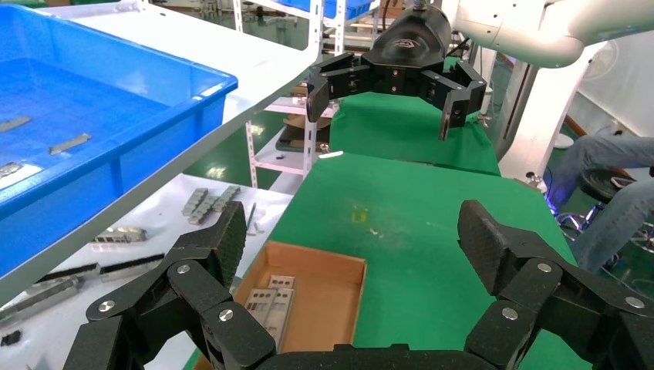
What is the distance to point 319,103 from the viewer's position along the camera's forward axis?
0.285 m

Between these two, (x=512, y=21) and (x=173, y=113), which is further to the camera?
(x=512, y=21)

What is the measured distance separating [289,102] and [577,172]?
164.3 cm

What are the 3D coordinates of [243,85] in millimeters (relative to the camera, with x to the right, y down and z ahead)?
(-145, -177, 574)

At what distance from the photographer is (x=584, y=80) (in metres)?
3.022

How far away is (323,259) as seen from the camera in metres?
0.578

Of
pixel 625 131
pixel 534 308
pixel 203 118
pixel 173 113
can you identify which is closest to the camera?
pixel 534 308

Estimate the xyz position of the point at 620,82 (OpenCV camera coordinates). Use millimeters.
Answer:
(2277, -834, 2588)

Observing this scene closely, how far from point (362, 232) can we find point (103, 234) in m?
0.595

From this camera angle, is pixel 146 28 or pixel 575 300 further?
pixel 146 28

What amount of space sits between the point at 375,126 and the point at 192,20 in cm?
82.2

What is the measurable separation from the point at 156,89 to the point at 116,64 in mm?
63

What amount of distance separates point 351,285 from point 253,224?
36.2cm

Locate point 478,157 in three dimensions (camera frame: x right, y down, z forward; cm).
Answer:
(60.6, -12.7, 134.5)

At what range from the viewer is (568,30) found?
0.491m

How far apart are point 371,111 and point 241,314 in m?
1.347

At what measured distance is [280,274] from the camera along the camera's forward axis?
589mm

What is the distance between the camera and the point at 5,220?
0.680 feet

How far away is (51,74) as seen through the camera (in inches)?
18.49

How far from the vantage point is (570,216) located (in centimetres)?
189.5

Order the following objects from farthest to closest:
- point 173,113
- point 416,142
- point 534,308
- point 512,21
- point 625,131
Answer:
point 625,131, point 416,142, point 512,21, point 173,113, point 534,308

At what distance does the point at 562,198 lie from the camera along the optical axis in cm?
195.6

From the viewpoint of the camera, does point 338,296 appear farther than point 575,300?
Yes
